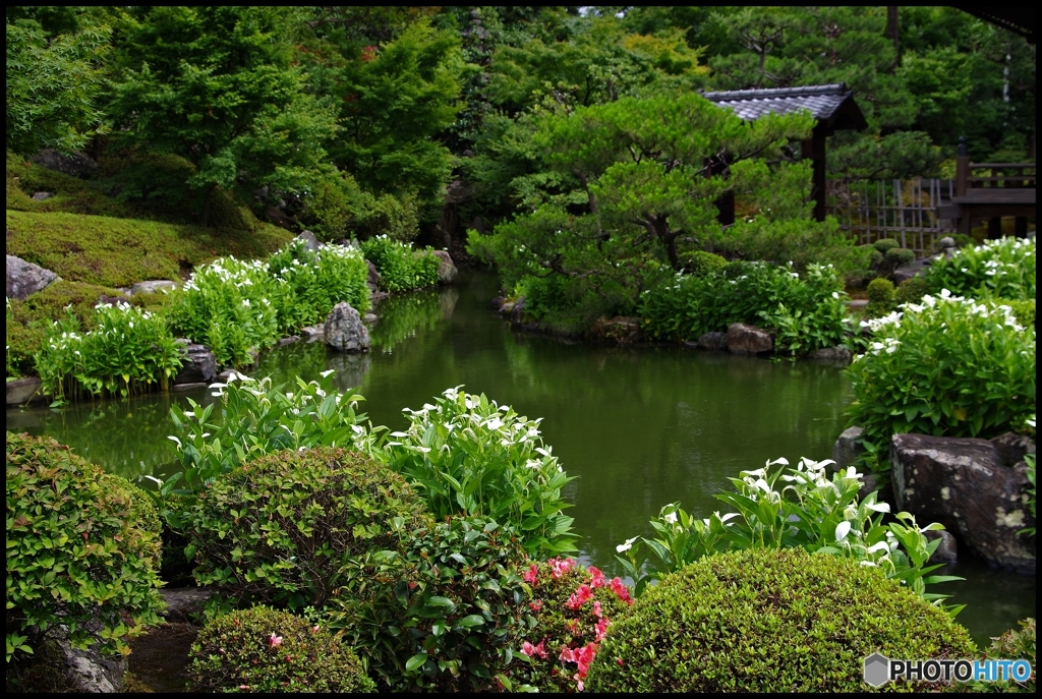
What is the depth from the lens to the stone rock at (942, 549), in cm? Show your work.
Opposite edges: (941, 529), (941, 562)
Physical size parallel to the image plane: about 18.0 cm
Apparent size = 562 - 529 = 33 px
Focal length: about 890 px
Depth = focal length * physical size / apparent size = 890 * 18.0 / 33 = 485.5 cm
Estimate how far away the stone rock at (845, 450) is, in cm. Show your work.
Opposite edges: (850, 426), (844, 468)
Physical size parallel to the image plane: about 28.9 cm
Apparent size = sqrt((850 - 844)^2 + (468 - 426)^2) = 42 px
Depth = focal length * physical size / apparent size = 890 * 28.9 / 42 = 612.4 cm
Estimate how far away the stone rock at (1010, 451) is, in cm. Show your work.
Opposite edges: (999, 457), (1033, 438)
Physical size parallel to the image plane: about 22.2 cm
Apparent size = sqrt((1033 - 999)^2 + (457 - 438)^2) = 39 px
Depth = focal length * physical size / apparent size = 890 * 22.2 / 39 = 506.6 cm
